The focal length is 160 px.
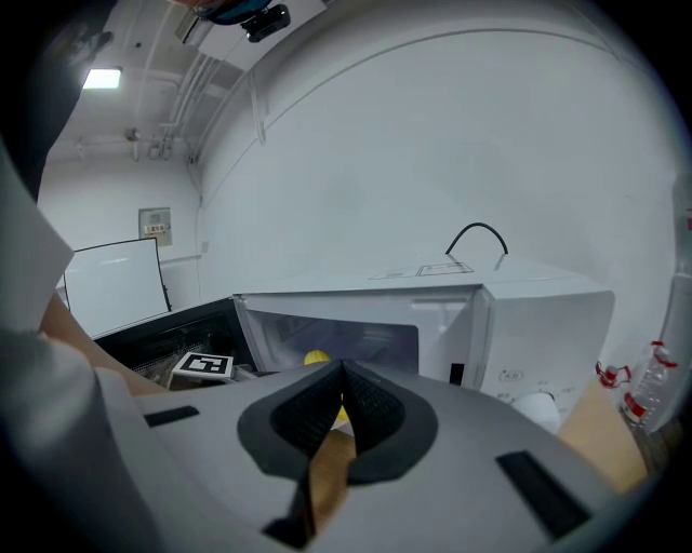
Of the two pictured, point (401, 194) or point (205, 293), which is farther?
point (205, 293)

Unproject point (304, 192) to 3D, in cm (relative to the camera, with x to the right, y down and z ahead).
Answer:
(-22.0, -44.5, 78.9)

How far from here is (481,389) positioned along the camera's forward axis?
0.06 meters

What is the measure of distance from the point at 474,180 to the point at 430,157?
0.18 meters

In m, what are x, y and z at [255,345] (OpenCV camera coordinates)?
(-0.162, 0.123, 0.259)

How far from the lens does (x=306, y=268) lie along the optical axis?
0.88m

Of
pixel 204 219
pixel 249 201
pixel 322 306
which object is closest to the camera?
pixel 322 306

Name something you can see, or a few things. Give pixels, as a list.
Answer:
- corn [316,358]

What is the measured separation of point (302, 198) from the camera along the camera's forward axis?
80.2cm

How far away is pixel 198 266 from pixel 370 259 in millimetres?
2272

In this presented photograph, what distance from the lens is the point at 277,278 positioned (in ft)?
3.37

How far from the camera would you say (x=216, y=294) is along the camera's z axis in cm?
172.4

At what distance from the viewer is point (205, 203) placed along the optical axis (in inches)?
61.96

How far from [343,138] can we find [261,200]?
68.1 cm

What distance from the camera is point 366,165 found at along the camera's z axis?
0.61m

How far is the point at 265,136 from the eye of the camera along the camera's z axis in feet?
2.85

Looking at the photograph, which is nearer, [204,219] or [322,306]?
[322,306]

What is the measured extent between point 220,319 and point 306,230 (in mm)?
683
